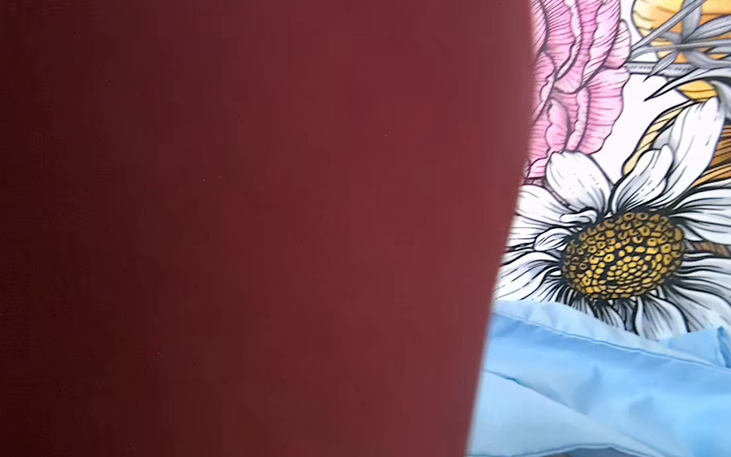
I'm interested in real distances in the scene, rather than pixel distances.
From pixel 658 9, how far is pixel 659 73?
1.69 inches

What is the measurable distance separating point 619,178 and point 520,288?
14.2 cm

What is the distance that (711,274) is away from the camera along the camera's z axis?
0.381m

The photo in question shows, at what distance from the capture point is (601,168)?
40.4cm

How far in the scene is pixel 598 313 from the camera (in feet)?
1.462

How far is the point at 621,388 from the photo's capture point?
365 millimetres

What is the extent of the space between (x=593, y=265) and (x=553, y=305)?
0.073m

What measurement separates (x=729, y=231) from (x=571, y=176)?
12.6cm

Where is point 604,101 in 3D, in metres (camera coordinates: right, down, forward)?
(0.199, -0.097, 0.387)

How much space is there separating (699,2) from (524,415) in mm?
300

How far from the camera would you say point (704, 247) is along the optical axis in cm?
37.9

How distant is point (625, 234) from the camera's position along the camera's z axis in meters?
0.409

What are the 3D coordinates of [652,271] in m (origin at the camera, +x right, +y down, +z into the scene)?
(0.258, 0.038, 0.406)

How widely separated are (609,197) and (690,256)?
0.262 feet

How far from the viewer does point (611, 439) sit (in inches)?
10.03

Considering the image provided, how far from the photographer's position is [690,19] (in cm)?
34.1

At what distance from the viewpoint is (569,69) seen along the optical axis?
395 millimetres

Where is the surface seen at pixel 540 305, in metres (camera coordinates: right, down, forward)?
(0.153, 0.065, 0.391)
